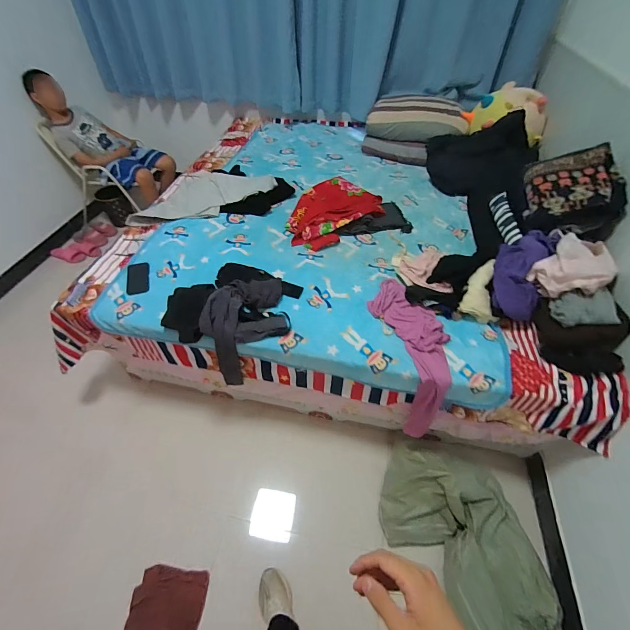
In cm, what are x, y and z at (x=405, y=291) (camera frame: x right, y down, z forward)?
(33.5, -8.5, 122.0)

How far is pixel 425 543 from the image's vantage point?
1.223m

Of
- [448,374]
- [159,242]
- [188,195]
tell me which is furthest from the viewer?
[188,195]

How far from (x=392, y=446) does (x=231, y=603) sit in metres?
0.832

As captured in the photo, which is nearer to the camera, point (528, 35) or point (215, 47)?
point (528, 35)

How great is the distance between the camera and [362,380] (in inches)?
44.14

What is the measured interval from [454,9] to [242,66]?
51.10 inches

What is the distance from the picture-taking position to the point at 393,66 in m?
1.987

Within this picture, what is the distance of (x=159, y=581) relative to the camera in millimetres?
1175

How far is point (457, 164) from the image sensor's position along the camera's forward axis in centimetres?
180.7

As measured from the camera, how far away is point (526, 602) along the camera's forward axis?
1088 mm

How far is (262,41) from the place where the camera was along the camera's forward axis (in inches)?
80.99

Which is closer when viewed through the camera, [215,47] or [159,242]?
[159,242]

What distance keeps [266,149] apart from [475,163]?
1240 millimetres

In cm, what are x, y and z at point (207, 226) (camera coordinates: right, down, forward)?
(-50.0, -41.3, 153.9)

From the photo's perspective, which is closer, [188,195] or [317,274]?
[317,274]

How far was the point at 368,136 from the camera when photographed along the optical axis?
201.5 centimetres

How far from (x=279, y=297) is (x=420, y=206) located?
93.3 centimetres

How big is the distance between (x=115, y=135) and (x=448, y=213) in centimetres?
225.2

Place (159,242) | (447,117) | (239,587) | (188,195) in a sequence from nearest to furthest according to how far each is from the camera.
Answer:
(239,587), (159,242), (188,195), (447,117)

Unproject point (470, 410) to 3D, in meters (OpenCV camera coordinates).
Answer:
(0.533, 0.327, 1.133)

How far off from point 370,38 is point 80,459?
291.0 cm

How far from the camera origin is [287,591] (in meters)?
1.129
